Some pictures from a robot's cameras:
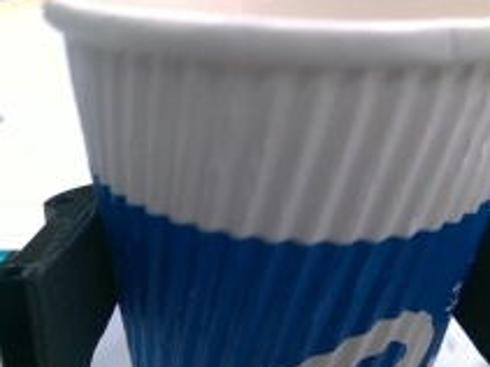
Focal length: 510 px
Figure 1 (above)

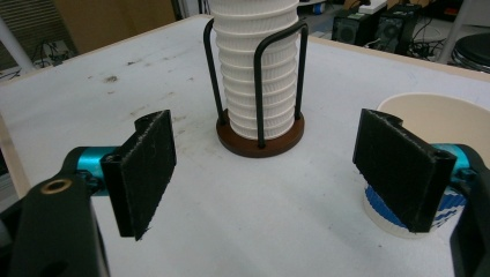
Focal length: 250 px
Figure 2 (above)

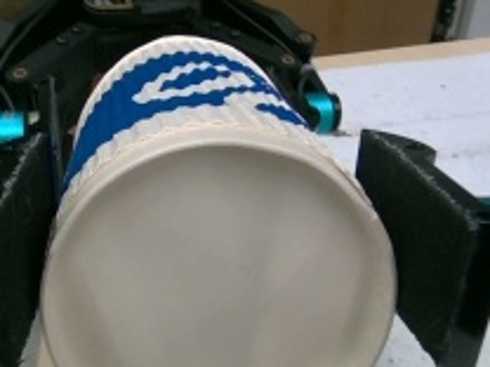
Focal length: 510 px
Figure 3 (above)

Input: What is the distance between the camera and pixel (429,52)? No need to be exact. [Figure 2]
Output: approximately 176 cm
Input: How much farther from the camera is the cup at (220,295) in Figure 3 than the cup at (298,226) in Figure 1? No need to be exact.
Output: 3 cm
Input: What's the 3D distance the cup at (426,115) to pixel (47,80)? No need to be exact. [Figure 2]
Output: approximately 61 cm
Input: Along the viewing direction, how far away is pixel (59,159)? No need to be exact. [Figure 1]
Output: approximately 20 cm
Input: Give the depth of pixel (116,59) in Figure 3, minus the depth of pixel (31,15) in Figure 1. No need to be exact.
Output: -10 cm
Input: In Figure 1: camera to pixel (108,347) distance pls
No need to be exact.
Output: approximately 13 cm
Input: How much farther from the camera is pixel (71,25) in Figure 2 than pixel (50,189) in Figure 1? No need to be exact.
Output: 145 cm
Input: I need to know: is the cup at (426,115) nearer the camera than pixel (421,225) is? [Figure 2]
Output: no
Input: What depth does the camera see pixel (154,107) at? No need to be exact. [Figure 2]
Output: approximately 37 cm
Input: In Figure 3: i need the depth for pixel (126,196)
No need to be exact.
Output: approximately 7 cm
